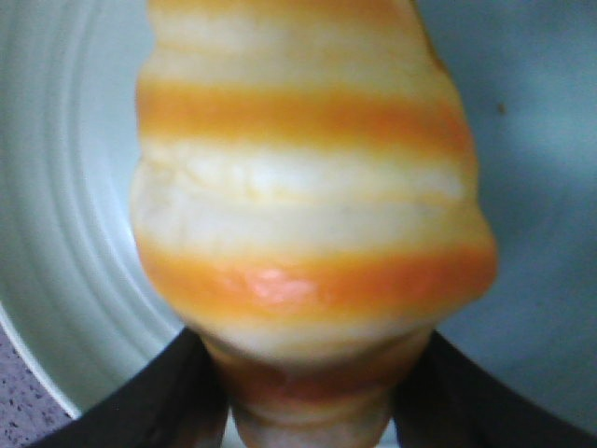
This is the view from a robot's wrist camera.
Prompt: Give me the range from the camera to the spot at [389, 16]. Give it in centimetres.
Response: Approx. 7.3 centimetres

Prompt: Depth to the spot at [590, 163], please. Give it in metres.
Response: Approx. 0.113 metres

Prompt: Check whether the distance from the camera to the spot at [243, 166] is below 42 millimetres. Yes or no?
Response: No

